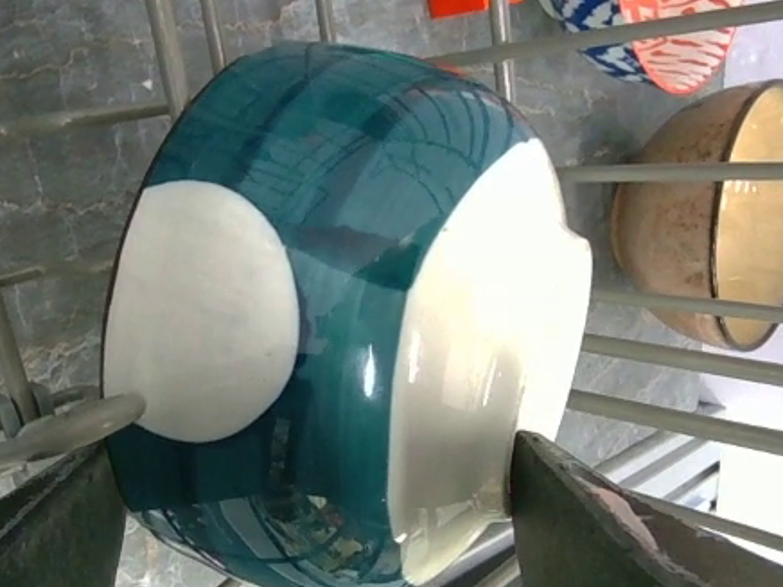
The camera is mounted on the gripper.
What's the approach distance from the fingertips to the tan bowl @ [708, 237]?
=> 17.1 cm
can u tell if the tan bowl @ [708, 237] is left or right of gripper
=> right
Euclidean distance, fingertips → the teal bowl @ [349, 293]?
=> 4.7 cm
